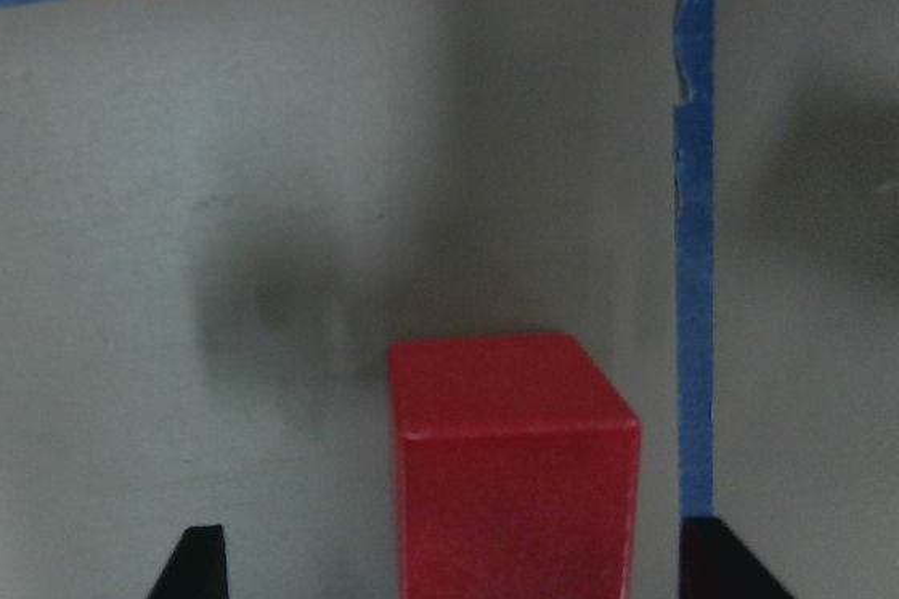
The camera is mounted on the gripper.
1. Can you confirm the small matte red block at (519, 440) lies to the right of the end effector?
yes
